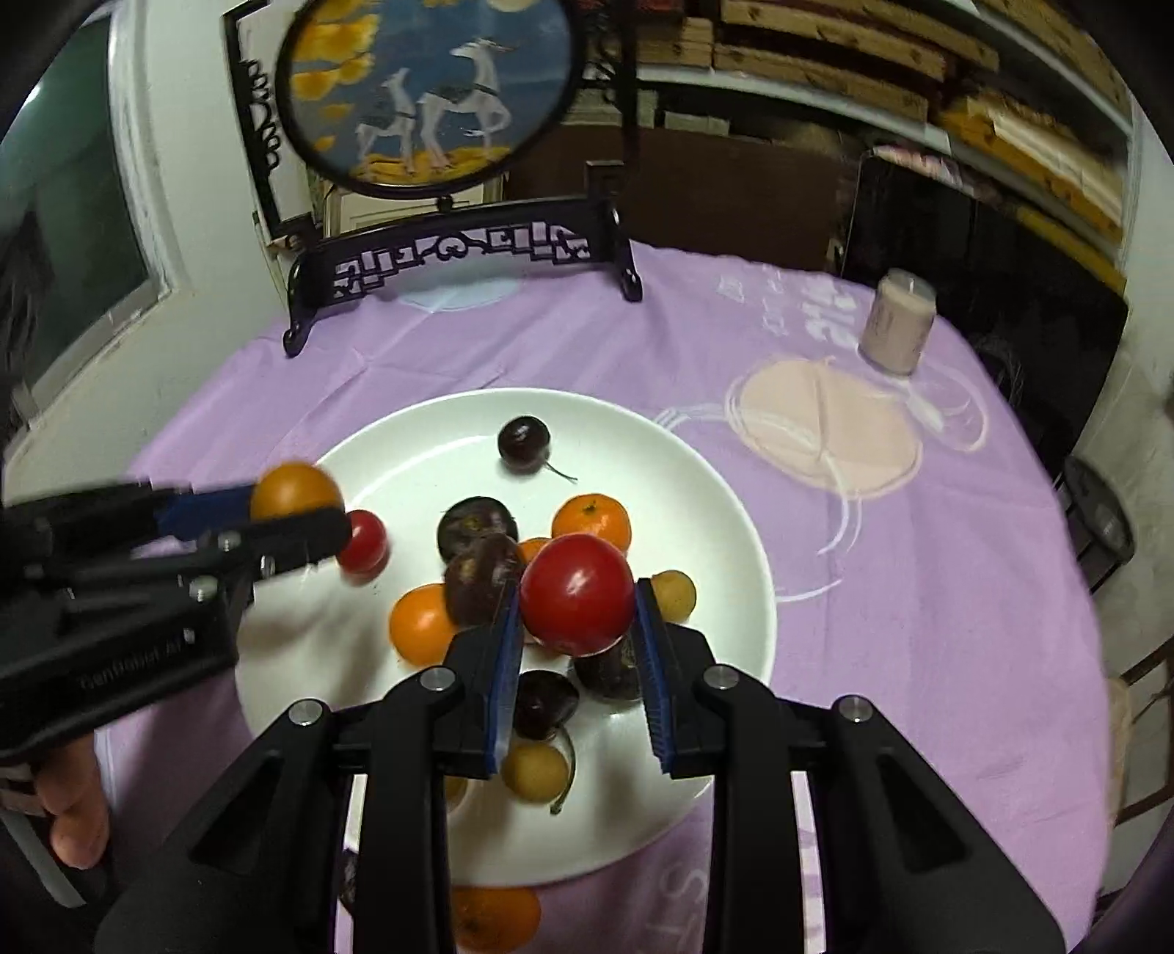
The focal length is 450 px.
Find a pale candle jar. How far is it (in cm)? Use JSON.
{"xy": [897, 320], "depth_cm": 31.7}
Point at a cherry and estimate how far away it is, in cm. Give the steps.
Location: (523, 442)
Opposite edges: (509, 469), (549, 447)
Size in the image = √((549 − 509)² + (469 − 447)²) = 46 px
True size ≈ 2.6 cm
Depth = focal length × true size ÷ size in the image = 450 × 2.6 ÷ 46 = 25.4 cm
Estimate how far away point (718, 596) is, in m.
0.196
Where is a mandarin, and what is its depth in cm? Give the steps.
Location: (591, 519)
Opposite edges: (557, 511), (631, 529)
Size in the image = √((631 − 557)² + (529 − 511)²) = 76 px
True size ≈ 3.6 cm
Depth = focal length × true size ÷ size in the image = 450 × 3.6 ÷ 76 = 21.3 cm
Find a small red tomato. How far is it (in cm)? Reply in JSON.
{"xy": [364, 541], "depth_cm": 20.4}
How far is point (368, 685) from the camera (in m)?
0.177
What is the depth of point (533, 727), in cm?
15.1
